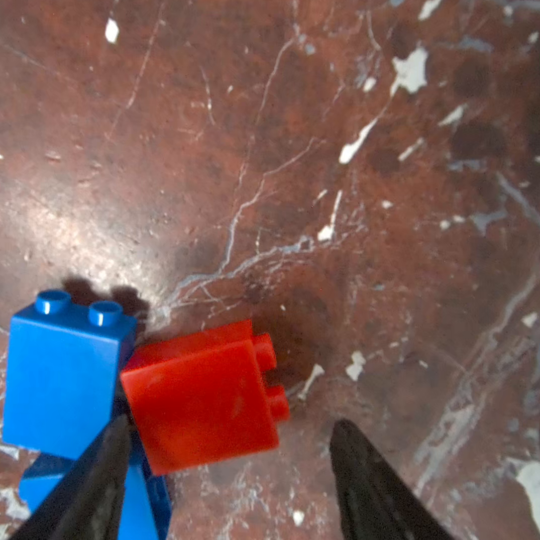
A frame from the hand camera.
How far from the tips of my gripper is the marble at column 383, row 145? Report lengths in centimeters. No need to be exact.
Answer:
9
To get my fingers lined up with the blue brick at column 72, row 344, which way and how far do I move sideways? Report lengths in centimeters. No need to be exact.
Answer:
left: 4
What forward advance puts the fingertips level with the blue brick at column 72, row 344? Report lengths in centimeters. No need to be exact.
Answer:
1
Work out whether, in its camera frame, the gripper shifts up or down to point straight at the blue brick at column 72, row 344.
Answer:
up
